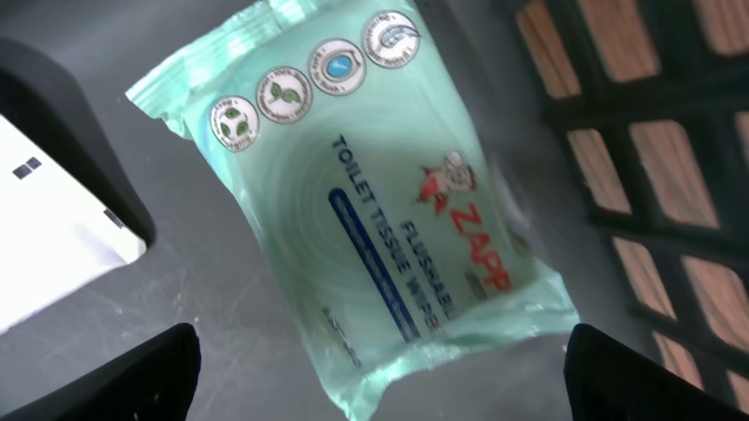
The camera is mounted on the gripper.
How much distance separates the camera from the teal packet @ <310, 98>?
~0.104 metres
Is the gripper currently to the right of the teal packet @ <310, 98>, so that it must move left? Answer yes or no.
yes
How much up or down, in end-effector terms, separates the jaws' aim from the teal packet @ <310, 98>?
0.054 metres up
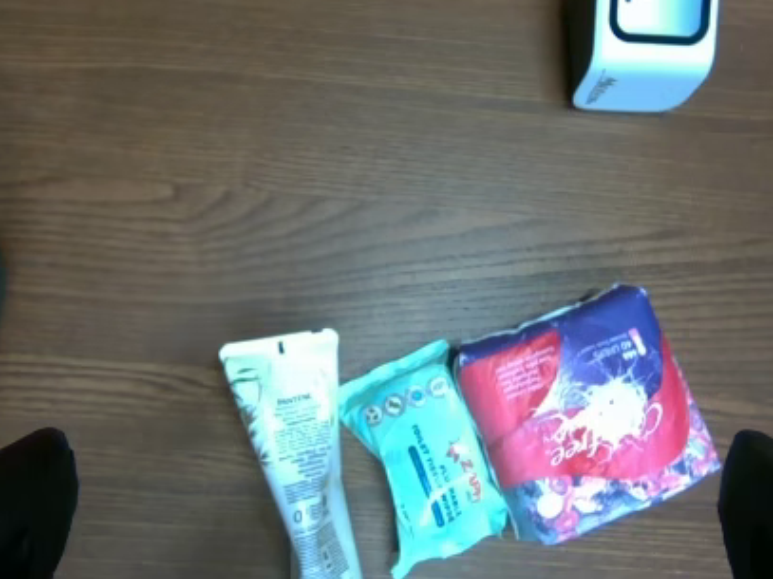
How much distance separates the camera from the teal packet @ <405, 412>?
~0.387 metres
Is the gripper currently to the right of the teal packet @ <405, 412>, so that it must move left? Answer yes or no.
no
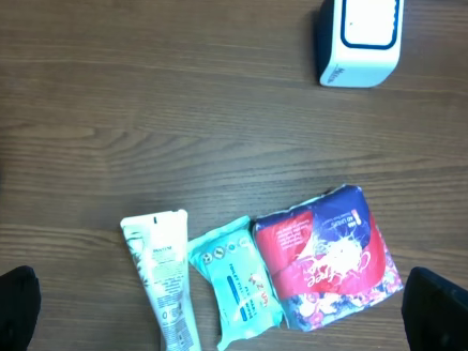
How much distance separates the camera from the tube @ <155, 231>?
~0.384 metres
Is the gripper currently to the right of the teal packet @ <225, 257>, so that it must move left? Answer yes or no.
no
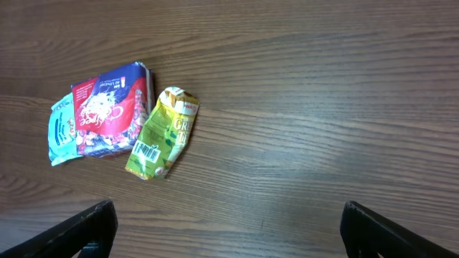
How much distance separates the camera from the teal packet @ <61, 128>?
~0.389 metres
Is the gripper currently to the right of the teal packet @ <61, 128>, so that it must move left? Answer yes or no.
yes
